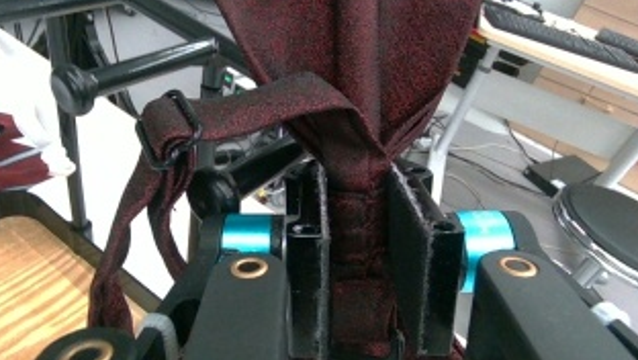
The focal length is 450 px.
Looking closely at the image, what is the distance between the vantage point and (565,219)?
0.992m

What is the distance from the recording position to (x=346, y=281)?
0.317 feet

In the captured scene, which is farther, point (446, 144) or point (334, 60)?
point (446, 144)

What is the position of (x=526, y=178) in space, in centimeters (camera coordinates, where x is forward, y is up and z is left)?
(197.5, 0.5, -91.3)

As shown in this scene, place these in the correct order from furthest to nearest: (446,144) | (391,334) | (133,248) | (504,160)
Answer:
(504,160) → (446,144) → (133,248) → (391,334)

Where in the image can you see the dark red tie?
[356, 60]

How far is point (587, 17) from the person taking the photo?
1951mm

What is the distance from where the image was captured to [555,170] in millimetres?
2002

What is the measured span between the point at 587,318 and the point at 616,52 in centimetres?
147.6

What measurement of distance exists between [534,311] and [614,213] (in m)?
1.160

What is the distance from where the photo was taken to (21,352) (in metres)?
0.219

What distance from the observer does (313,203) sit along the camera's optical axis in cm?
8.4

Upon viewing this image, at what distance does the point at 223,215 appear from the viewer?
8.1cm

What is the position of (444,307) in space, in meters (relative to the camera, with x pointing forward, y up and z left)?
(0.076, -0.022, -0.021)

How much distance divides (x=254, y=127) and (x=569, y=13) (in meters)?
2.390

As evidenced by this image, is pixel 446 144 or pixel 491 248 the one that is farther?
pixel 446 144

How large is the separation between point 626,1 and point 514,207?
1.005 metres

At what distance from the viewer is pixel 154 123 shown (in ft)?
0.258
